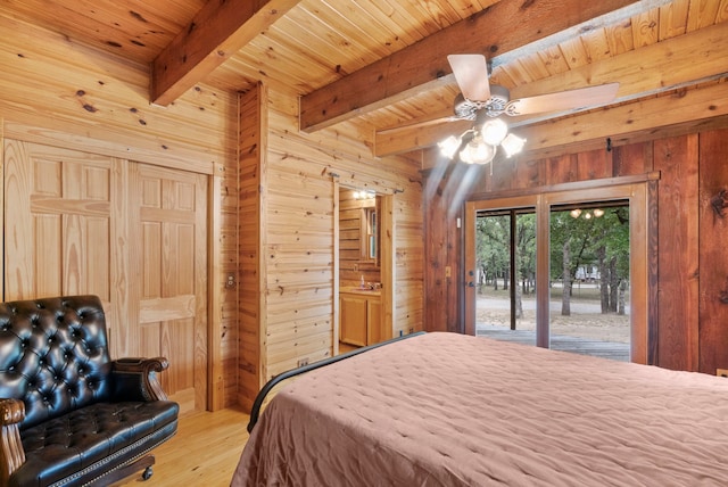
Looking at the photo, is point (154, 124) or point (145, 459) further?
point (154, 124)

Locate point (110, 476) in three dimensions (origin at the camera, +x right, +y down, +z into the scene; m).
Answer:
(-1.35, 1.24, 1.83)

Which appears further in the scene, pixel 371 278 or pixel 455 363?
pixel 371 278

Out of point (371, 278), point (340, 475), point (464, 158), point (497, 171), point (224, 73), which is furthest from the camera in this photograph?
point (371, 278)

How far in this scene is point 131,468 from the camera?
1.93 metres

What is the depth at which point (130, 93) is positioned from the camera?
8.27ft

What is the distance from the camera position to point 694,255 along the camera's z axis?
10.5 feet

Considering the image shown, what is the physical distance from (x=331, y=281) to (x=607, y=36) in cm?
295

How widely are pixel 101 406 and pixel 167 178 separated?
1.65 m

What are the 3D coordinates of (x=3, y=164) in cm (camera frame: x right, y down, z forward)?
(-213, -47, 203)

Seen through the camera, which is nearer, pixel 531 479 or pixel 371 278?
pixel 531 479

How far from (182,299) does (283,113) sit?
1.84m

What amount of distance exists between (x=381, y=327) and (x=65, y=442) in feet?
10.8

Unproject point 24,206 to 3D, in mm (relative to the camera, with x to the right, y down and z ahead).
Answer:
(-2075, -226, 2100)

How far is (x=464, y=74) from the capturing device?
1675mm

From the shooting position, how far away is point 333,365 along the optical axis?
183cm

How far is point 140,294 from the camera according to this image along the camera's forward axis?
2.59 meters

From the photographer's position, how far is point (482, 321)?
4.82 meters

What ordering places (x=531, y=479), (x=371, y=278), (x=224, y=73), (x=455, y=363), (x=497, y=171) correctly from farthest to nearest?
(x=371, y=278) > (x=497, y=171) > (x=224, y=73) > (x=455, y=363) > (x=531, y=479)

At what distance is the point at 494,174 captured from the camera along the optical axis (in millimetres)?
4312

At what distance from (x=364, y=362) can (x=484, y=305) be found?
3.15m

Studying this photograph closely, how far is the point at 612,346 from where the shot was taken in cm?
416

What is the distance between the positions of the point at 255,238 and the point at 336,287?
1057mm
